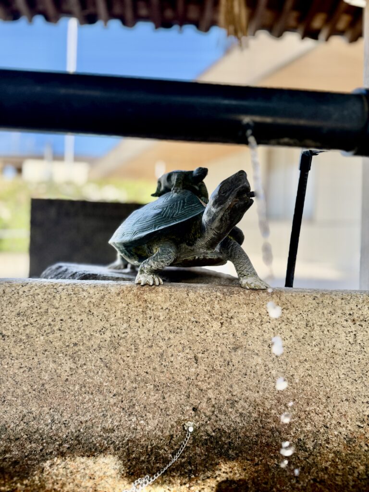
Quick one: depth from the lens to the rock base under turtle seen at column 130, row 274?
1078 mm
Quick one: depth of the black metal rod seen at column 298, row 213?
865 mm
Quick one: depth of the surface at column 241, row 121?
523 mm
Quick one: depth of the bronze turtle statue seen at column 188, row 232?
922 mm
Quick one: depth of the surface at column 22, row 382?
793 mm
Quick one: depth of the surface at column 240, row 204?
805 mm
